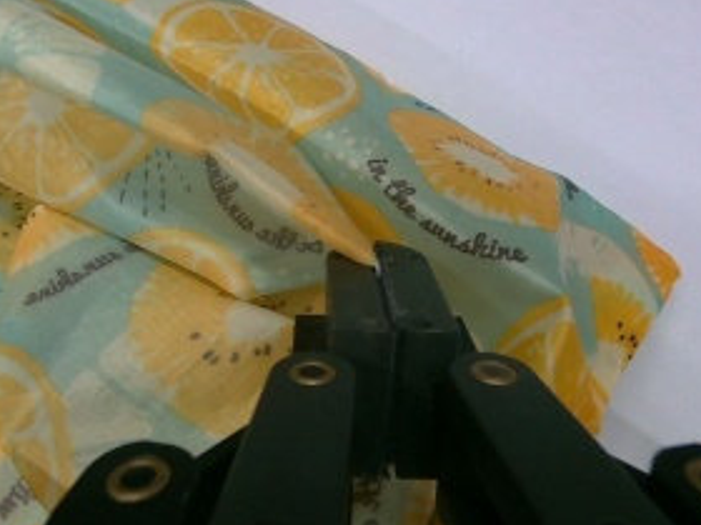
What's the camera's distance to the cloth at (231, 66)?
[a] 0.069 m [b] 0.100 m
b
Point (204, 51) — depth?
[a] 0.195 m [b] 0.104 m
b
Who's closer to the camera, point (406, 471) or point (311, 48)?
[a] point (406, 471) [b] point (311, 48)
a
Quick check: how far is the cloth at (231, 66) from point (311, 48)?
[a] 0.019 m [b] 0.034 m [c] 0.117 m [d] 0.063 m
a
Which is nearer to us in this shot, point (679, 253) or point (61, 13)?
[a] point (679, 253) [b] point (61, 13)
b
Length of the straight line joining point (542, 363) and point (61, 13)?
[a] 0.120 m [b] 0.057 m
a
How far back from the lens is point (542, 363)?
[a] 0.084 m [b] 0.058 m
a
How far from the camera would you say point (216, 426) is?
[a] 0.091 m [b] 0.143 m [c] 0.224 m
a
